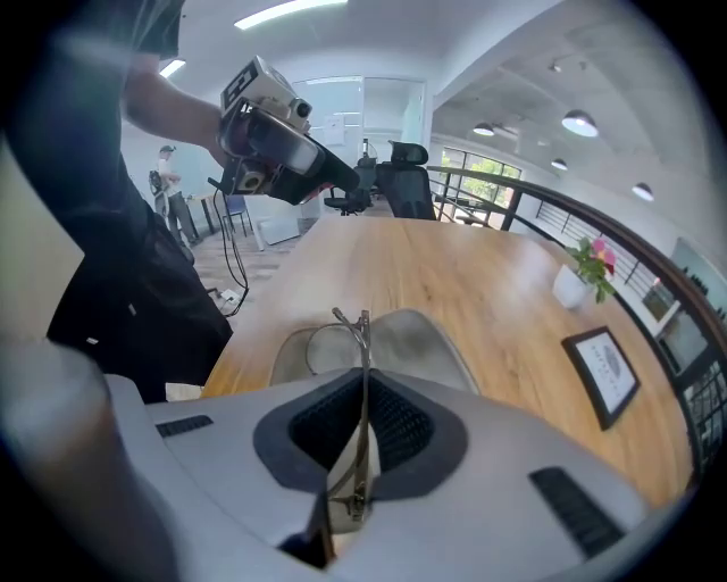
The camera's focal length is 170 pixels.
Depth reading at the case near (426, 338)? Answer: ~19.2cm
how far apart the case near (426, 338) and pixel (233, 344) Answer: ~23.9cm
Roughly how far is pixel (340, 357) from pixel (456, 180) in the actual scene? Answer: ~585.6cm
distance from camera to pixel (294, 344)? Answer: ~18.4cm
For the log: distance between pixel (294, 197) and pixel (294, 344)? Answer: ~18.9cm
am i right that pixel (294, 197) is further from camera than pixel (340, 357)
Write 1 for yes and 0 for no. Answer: 1
